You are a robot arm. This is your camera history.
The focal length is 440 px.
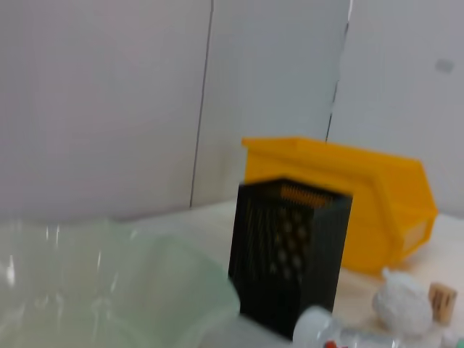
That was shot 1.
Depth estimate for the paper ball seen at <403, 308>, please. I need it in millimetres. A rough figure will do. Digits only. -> 377
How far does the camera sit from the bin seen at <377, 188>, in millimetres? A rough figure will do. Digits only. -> 465
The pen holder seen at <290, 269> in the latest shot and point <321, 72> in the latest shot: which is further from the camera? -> point <321, 72> in the latest shot
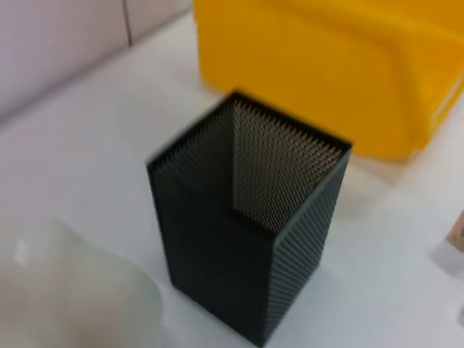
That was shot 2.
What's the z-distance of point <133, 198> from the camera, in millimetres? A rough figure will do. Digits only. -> 335
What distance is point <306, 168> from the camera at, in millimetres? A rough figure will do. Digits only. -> 243
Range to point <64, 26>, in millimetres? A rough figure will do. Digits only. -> 401
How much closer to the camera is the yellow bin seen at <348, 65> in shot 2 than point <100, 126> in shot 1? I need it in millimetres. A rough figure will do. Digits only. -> 210
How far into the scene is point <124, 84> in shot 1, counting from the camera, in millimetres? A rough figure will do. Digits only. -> 530
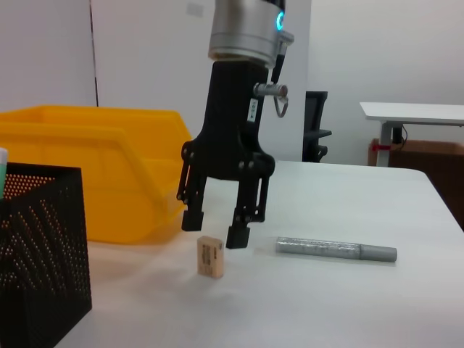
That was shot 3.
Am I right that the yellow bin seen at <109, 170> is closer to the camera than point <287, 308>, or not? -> nope
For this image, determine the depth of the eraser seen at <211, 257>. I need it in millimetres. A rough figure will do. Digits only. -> 375
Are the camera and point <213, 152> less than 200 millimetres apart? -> nope
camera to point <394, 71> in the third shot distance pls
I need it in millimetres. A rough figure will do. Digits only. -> 2574
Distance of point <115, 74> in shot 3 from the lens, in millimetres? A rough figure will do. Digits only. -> 852
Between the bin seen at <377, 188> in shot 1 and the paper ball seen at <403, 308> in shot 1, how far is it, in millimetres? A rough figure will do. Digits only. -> 133
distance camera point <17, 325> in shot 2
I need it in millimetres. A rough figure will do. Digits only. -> 268
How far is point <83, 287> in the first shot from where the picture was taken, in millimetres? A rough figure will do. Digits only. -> 379
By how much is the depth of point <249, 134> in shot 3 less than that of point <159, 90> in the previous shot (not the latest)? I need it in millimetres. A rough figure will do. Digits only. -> 96
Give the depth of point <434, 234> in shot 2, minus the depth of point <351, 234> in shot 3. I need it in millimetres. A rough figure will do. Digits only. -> -163
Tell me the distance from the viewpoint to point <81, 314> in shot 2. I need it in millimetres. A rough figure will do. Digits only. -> 260
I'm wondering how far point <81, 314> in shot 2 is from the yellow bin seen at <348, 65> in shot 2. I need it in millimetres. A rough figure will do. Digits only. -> 236
